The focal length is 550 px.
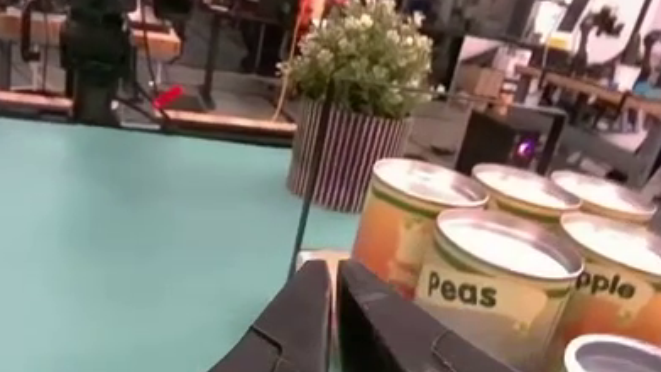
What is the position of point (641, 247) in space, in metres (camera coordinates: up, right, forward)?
(-0.034, 0.169, 0.312)

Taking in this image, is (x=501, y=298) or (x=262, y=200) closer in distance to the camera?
(x=501, y=298)

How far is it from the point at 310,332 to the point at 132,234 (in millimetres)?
424

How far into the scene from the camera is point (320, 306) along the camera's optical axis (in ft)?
0.272

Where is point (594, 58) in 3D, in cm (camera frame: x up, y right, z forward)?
(78.4, 161.2, 351.2)

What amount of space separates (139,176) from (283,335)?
21.37 inches

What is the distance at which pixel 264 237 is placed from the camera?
1.683ft

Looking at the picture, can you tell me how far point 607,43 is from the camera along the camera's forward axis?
144.07 inches

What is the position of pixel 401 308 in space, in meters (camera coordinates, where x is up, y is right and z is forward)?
(-0.018, 0.010, 0.083)

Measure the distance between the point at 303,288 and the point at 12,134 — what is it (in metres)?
0.626

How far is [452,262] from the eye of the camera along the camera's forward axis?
0.828 feet

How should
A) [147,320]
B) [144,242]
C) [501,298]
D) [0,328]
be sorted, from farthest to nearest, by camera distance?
[144,242], [147,320], [0,328], [501,298]

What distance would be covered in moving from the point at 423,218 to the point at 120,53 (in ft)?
1.722

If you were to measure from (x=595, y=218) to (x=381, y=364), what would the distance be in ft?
0.998

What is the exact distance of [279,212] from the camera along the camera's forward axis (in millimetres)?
574

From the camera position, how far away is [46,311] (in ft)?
1.124

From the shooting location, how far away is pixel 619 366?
235mm

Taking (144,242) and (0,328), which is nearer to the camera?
(0,328)

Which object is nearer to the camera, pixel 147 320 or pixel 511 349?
pixel 511 349

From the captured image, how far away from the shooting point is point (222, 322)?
0.378 meters

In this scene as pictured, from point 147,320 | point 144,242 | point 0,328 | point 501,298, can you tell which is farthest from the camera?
point 144,242

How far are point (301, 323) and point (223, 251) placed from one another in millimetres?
406

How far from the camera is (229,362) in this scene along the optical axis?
0.066 metres
